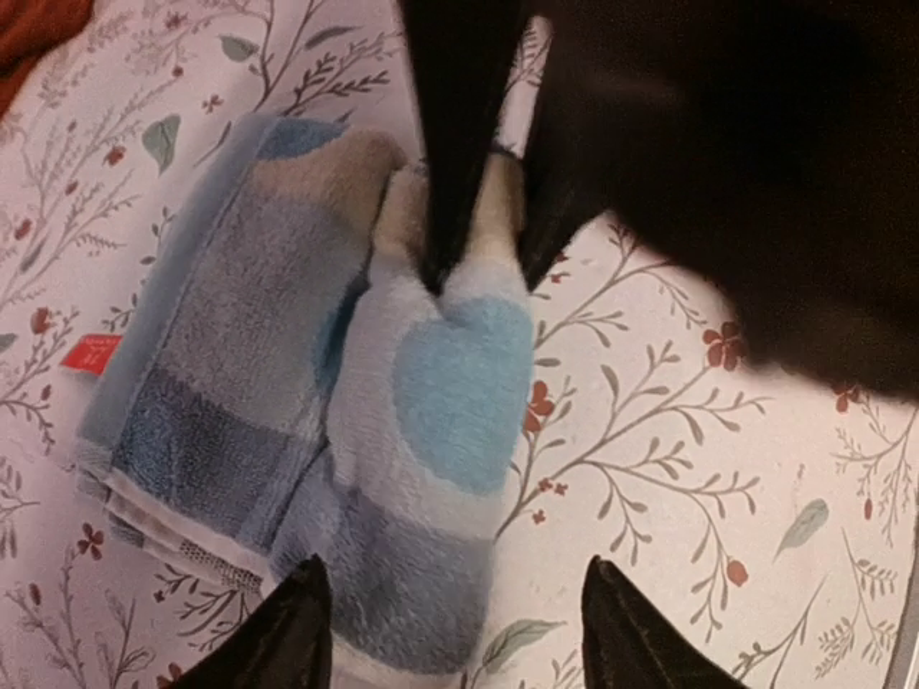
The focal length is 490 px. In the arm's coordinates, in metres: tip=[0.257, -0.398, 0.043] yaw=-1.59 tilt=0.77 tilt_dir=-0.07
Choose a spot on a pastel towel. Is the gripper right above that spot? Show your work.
Pastel towel: pixel (295, 405)
Where the gripper would land: (457, 585)
Gap right in the image ≈ -0.041 m
Gap up in the image ≈ 0.042 m
Image right, in the arm's axes = (cos(yaw), sin(yaw)) = (cos(-1.59), sin(-1.59)) = (-0.019, -1.000)
Image up, in the arm's axes = (-sin(yaw), cos(yaw)) = (1.000, -0.019)
Move = gap right · image right + gap up · image up = -0.041 · (-0.019, -1.000) + 0.042 · (1.000, -0.019) = (0.043, 0.040) m
Goal = tip + move = (0.257, -0.398) + (0.043, 0.040) = (0.300, -0.358) m
Distance to move = √(0.043² + 0.040²) = 0.059 m
Lined up (within 0.02 m)? 0.059 ≥ 0.02, so no
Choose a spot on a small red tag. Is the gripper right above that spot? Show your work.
Small red tag: pixel (94, 350)
Where the gripper would land: (457, 585)
Gap right in the image ≈ -0.127 m
Gap up in the image ≈ 0.061 m
Image right, in the arm's axes = (cos(yaw), sin(yaw)) = (cos(-1.59), sin(-1.59)) = (-0.019, -1.000)
Image up, in the arm's axes = (-sin(yaw), cos(yaw)) = (1.000, -0.019)
Move = gap right · image right + gap up · image up = -0.127 · (-0.019, -1.000) + 0.061 · (1.000, -0.019) = (0.063, 0.126) m
Goal = tip + move = (0.257, -0.398) + (0.063, 0.126) = (0.320, -0.272) m
Distance to move = √(0.063² + 0.126²) = 0.141 m
Lined up (within 0.02 m)? 0.141 ≥ 0.02, so no
